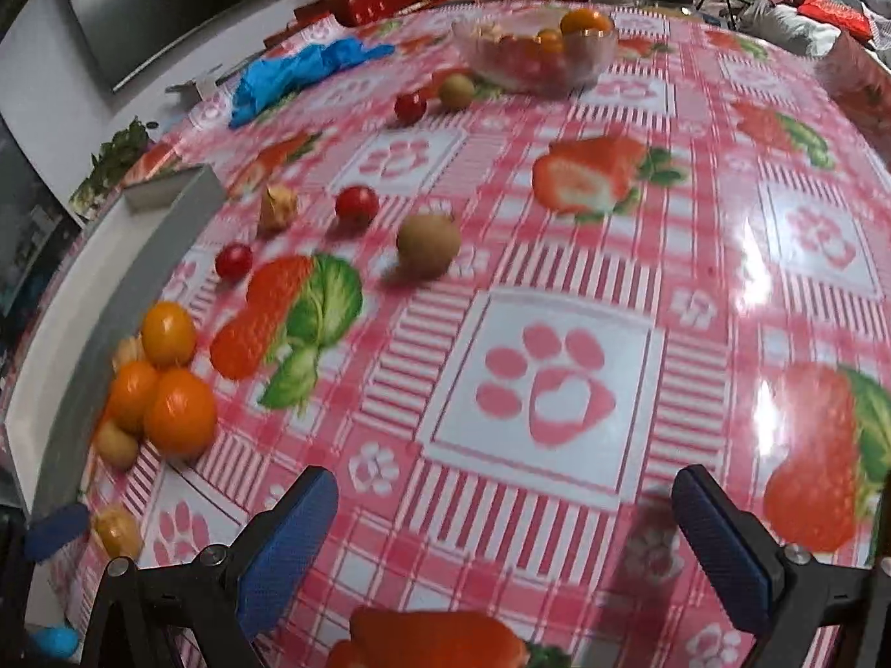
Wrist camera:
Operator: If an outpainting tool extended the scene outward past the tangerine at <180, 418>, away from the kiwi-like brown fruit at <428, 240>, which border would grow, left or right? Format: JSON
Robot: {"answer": "left"}
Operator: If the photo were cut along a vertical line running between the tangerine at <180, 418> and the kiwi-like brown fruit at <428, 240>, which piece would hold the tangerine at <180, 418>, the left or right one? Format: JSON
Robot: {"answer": "left"}
